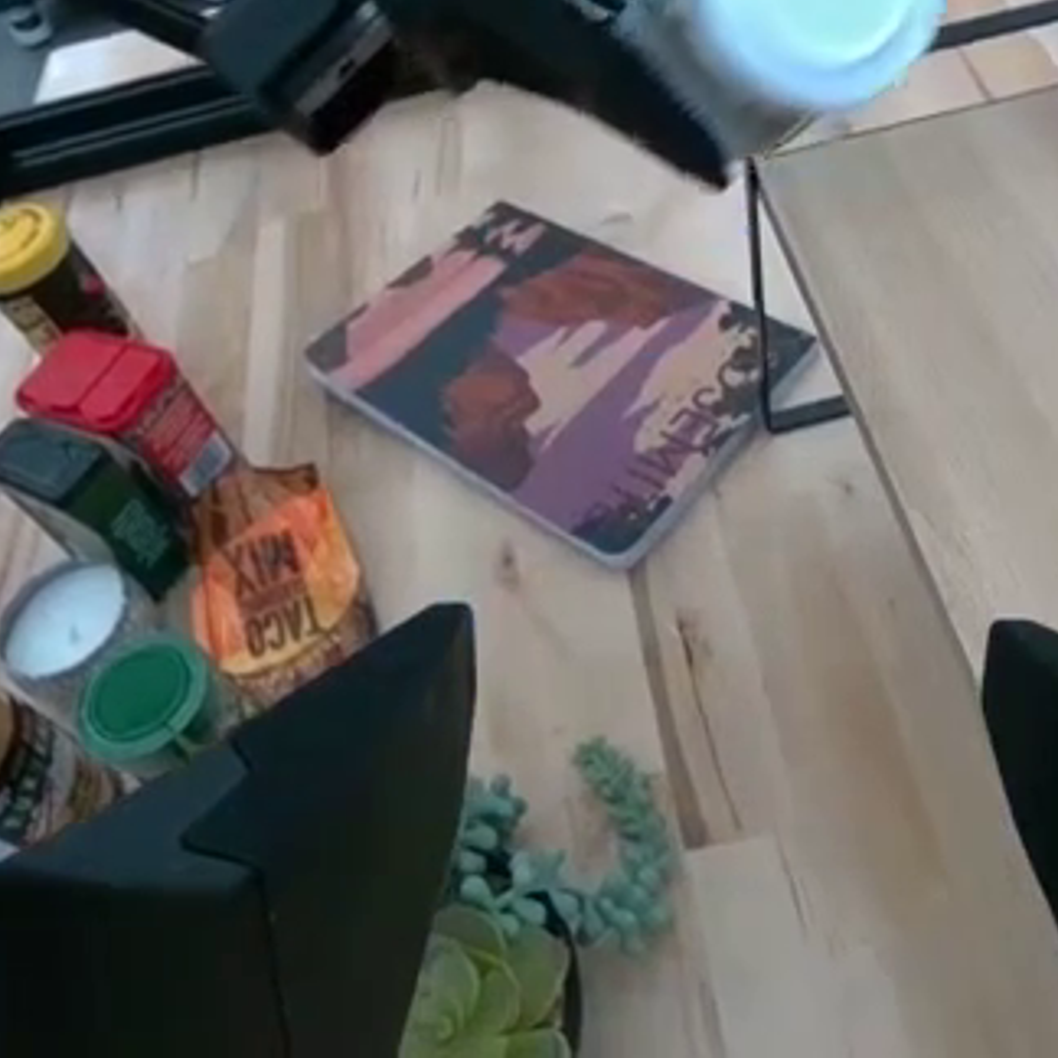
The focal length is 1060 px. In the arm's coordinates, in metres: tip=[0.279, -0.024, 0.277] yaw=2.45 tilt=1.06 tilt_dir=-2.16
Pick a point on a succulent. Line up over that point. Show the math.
Succulent: at (484, 1010)
Where the gripper would land: (809, 990)
Error right in the picture ≈ -0.089 m
Error up in the picture ≈ 0.012 m
Picture right, in the arm's axes = (cos(yaw), sin(yaw)) = (cos(2.45), sin(2.45)) = (-0.770, 0.638)
Picture up, in the arm's axes = (-sin(yaw), cos(yaw)) = (-0.638, -0.770)
Move = error right × picture right + error up × picture up = -0.089 × (-0.770, 0.638) + 0.012 × (-0.638, -0.770) = (0.061, -0.066) m
Target = tip + move = (0.279, -0.024) + (0.061, -0.066) = (0.340, -0.090) m
Distance to move = √(0.061² + (-0.066)²) = 0.090 m
Lined up before moving (within 0.02 m)? 0.090 ≥ 0.02, so no
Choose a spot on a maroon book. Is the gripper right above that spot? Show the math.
Maroon book: at (543, 357)
Where the gripper would land: (809, 990)
Error right in the picture ≈ -0.107 m
Error up in the picture ≈ 0.324 m
Picture right, in the arm's axes = (cos(yaw), sin(yaw)) = (cos(2.45), sin(2.45)) = (-0.770, 0.638)
Picture up, in the arm's axes = (-sin(yaw), cos(yaw)) = (-0.638, -0.770)
Move = error right × picture right + error up × picture up = -0.107 × (-0.770, 0.638) + 0.324 × (-0.638, -0.770) = (-0.124, -0.318) m
Target = tip + move = (0.279, -0.024) + (-0.124, -0.318) = (0.155, -0.342) m
Distance to move = √((-0.124)² + (-0.318)²) = 0.341 m
Lined up (within 0.02 m)? 0.341 ≥ 0.02, so no
